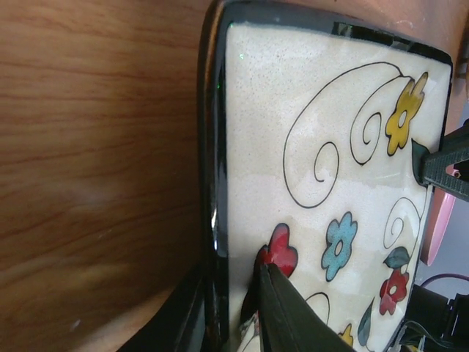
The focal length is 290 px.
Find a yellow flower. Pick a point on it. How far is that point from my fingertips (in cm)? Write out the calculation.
Where the fingertips would meet: pixel (236, 282), depth ≈ 9.5 cm
Yellow flower: pixel (411, 98), depth ≈ 15.9 cm
Forward = object depth − fingertip depth = 15.9 − 9.5 = 6.4 cm
Right of the fingertips ≈ 9.9 cm
Down from the fingertips ≈ -7.9 cm
Distance = √(forward² + right² + down²) = √(6.4² + 9.9² + (-7.9)²) = 14.2 cm
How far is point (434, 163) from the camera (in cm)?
19.3
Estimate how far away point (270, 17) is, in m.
0.08
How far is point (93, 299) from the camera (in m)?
0.08
